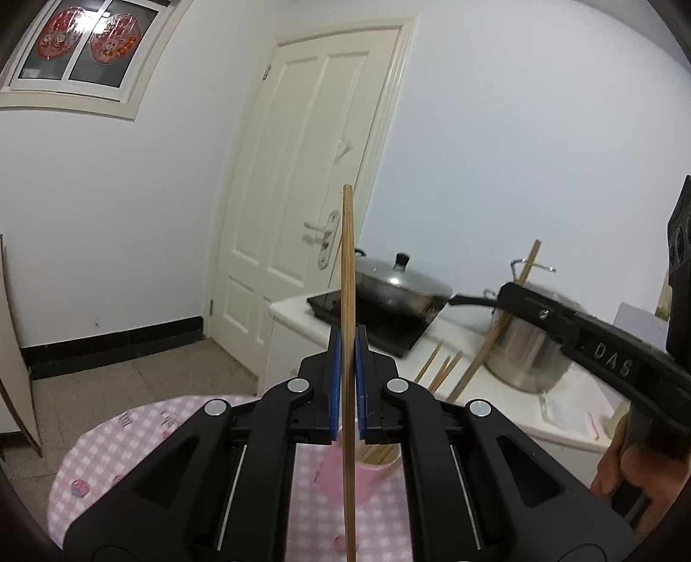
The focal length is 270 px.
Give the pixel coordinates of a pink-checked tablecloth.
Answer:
[130,437]

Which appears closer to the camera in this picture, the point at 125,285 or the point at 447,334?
the point at 447,334

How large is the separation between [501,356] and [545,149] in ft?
2.396

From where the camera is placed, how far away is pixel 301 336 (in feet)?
1.944

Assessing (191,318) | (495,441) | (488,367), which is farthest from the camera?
(191,318)

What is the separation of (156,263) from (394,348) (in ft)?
4.606

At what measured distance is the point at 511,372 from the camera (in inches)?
20.03

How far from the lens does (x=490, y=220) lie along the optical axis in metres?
0.816

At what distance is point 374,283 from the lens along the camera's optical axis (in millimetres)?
622

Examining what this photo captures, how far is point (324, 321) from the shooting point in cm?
64.0

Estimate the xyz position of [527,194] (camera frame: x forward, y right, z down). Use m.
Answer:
(0.746, 0.619, -0.247)

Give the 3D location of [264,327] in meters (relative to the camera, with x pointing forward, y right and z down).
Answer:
(1.347, -0.440, 0.319)

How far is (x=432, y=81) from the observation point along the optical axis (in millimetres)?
859

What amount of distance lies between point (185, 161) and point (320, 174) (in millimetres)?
808

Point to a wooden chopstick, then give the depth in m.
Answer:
(348,277), 0.134 m

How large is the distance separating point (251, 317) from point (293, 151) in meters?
0.898

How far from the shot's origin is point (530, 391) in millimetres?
480

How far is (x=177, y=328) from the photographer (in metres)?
1.465
